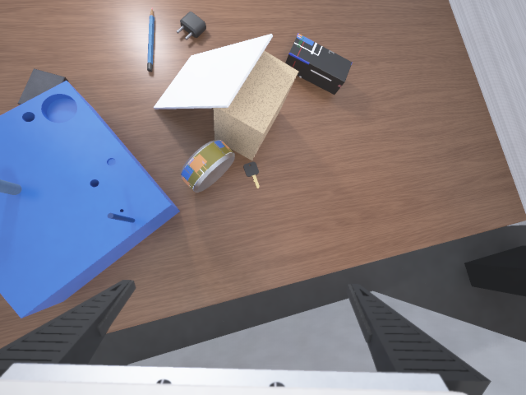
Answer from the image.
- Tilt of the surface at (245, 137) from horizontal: 90°
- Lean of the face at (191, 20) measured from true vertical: 89°
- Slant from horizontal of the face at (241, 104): 0°
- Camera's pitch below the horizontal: 75°
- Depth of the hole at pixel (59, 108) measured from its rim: 1.0 cm
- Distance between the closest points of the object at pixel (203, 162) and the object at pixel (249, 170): 2.8 cm
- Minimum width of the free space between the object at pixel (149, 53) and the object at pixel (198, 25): 4.0 cm
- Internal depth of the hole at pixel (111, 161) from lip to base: 0.4 cm
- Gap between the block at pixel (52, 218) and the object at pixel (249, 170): 12.6 cm
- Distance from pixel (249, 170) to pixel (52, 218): 27.5 cm
